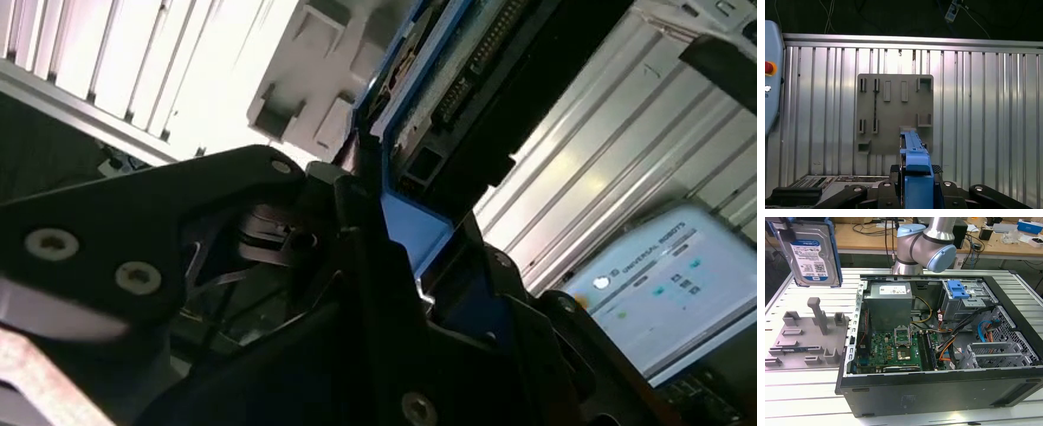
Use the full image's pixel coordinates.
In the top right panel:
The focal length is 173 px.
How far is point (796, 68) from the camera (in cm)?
47.3
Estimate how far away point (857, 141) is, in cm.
46.5
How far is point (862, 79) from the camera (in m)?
0.452
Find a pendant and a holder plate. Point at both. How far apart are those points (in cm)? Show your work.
Pendant: at (771, 78), depth ≈ 43.2 cm
Holder plate: at (896, 115), depth ≈ 47.0 cm
Difference across the image ≈ 32.7 cm
Depth difference = 47.0 - 43.2 = 3.8 cm
Total distance = √(difference across the image² + depth difference²) = √(32.7² + 3.8²) = 32.9 cm
